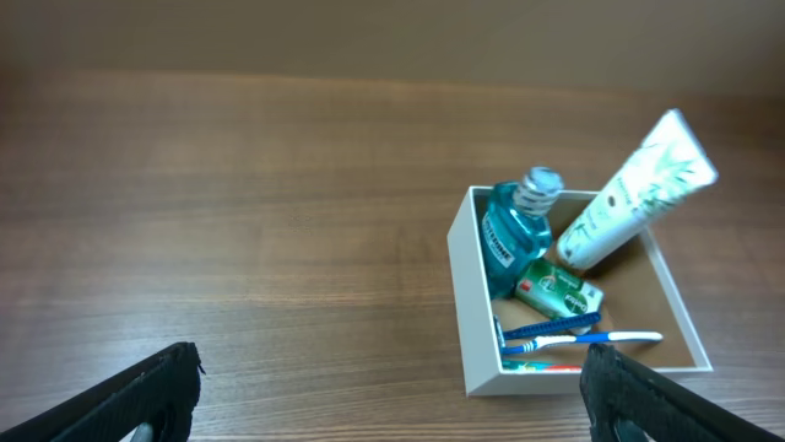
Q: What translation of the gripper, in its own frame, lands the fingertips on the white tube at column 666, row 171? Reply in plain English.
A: In the tool frame, the offset from the fingertips to the white tube at column 666, row 171 is 22.8 cm to the right, 3.4 cm down and 24.3 cm forward.
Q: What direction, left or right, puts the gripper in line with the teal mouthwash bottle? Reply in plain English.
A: The teal mouthwash bottle is positioned to the gripper's right.
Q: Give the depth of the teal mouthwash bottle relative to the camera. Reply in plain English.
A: Judging by eye, the teal mouthwash bottle is 35.2 cm from the camera.
